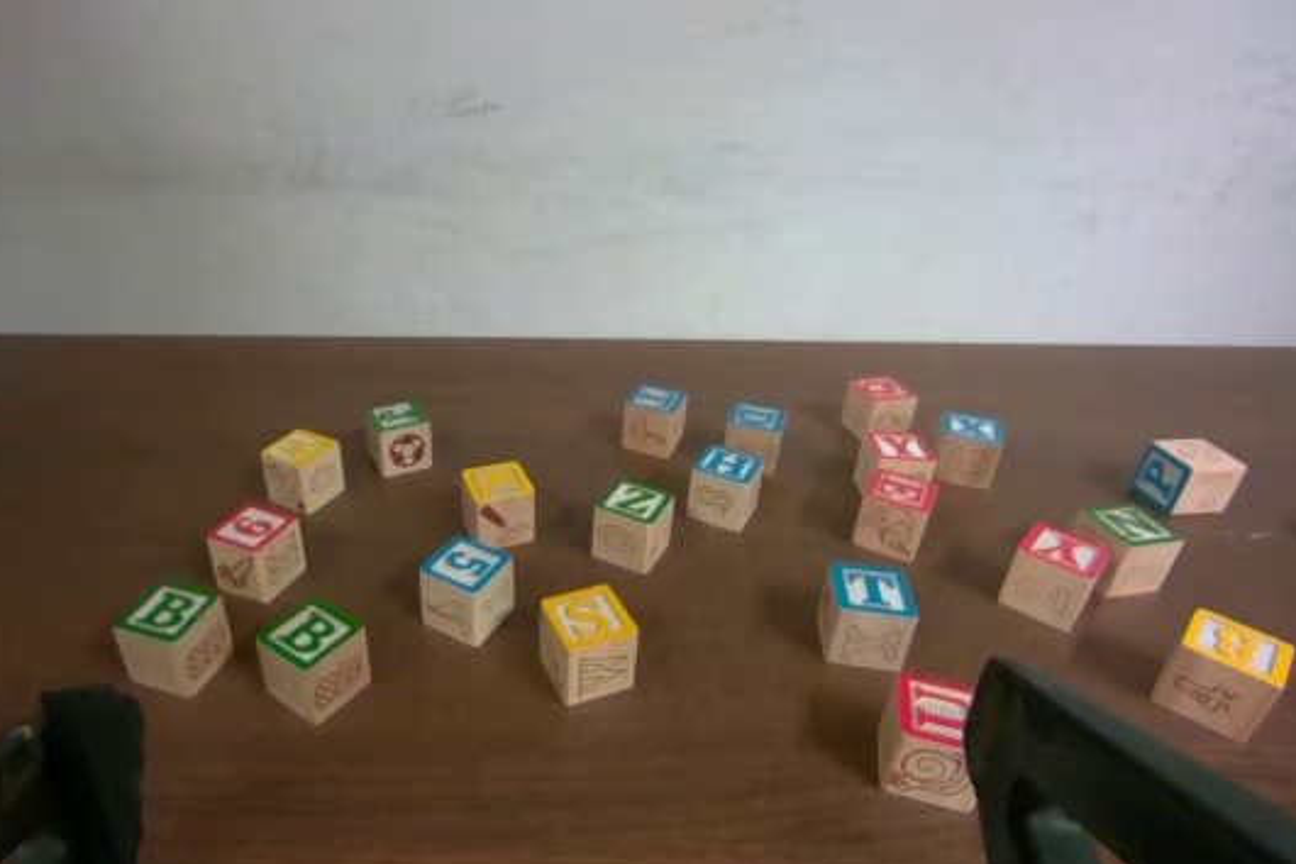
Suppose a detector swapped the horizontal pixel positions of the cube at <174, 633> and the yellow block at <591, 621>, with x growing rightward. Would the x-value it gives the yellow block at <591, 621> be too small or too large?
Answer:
too small
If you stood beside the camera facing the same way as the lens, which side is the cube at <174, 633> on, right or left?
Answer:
left
